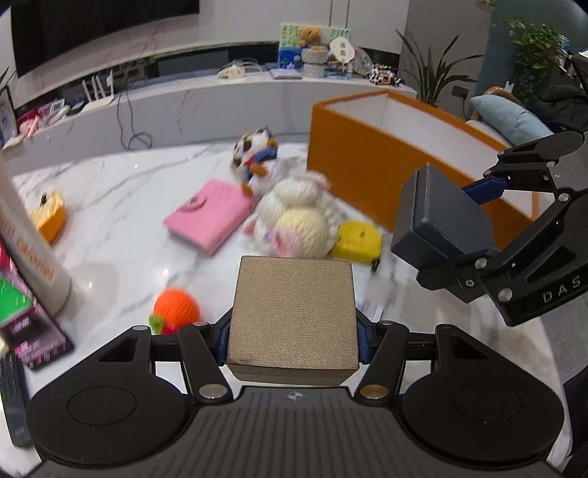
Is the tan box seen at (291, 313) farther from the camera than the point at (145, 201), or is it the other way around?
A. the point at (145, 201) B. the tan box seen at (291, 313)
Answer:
A.
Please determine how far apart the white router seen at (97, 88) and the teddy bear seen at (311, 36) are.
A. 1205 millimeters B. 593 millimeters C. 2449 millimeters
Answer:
A.
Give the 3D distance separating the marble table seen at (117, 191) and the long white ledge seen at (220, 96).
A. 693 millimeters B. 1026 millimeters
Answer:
B.
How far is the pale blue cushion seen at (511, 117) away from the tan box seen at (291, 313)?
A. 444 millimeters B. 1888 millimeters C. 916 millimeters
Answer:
C.
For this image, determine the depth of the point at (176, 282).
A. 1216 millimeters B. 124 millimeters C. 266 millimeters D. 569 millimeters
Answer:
C.
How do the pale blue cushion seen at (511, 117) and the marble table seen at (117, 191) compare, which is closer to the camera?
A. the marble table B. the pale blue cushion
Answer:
A.
